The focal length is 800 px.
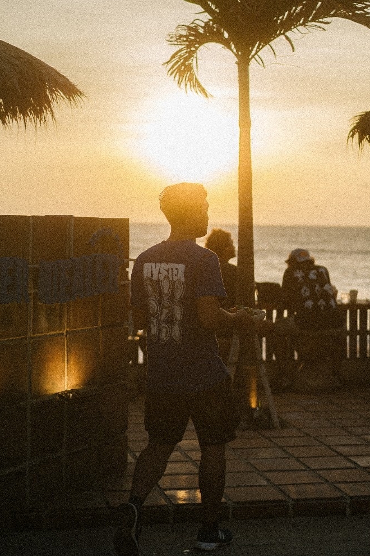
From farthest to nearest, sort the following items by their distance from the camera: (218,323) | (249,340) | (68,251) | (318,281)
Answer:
(318,281), (249,340), (68,251), (218,323)

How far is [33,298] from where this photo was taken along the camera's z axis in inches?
196

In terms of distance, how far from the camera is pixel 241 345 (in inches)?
304

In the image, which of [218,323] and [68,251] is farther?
[68,251]

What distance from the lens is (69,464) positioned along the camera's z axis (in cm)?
529

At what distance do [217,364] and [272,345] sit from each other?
200 inches

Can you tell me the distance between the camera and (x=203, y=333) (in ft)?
14.3

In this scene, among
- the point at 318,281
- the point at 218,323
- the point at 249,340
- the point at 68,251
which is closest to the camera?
the point at 218,323

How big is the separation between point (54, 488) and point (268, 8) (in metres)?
4.53

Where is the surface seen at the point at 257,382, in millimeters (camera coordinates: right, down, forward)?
(702, 1014, 7819)

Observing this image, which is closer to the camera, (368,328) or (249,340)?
(249,340)

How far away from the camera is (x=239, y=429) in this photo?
7.27 metres

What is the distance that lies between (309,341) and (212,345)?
5056 millimetres

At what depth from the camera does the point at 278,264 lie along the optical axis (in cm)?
7011

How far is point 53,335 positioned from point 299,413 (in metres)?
3.54

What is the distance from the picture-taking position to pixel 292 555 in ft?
14.6

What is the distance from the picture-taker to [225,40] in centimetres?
755

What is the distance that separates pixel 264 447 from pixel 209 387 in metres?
2.41

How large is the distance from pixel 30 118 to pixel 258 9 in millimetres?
2426

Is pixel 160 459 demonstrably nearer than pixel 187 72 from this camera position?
Yes

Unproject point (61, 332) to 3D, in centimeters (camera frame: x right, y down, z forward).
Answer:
(-80, 35, 521)

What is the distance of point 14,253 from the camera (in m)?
4.85

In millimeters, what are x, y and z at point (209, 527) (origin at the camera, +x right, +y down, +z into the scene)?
(136, 1392, 4478)
